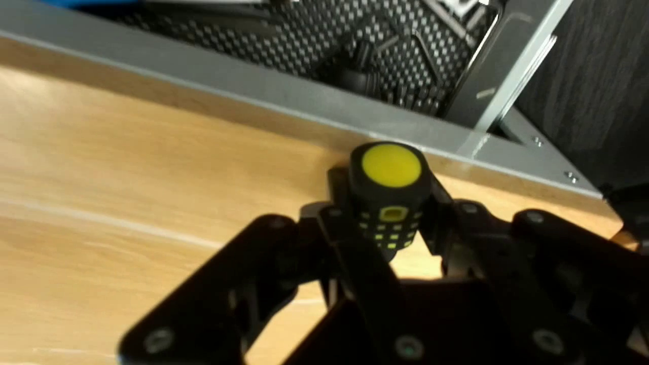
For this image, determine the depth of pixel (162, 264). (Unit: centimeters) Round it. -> 19
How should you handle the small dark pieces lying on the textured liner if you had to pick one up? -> Pinch one gently with the fingertips.
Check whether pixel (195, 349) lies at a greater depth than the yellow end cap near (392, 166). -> No
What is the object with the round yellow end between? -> Your gripper's black fingers.
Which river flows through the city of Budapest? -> The Danube.
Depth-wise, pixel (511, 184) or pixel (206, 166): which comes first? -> pixel (206, 166)
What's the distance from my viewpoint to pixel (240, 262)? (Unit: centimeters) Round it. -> 10
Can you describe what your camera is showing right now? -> My black gripper is around a black object with a yellow round end and yellow dots, above a light wooden surface beside a metal-edged drawer or tray holding small dark items.
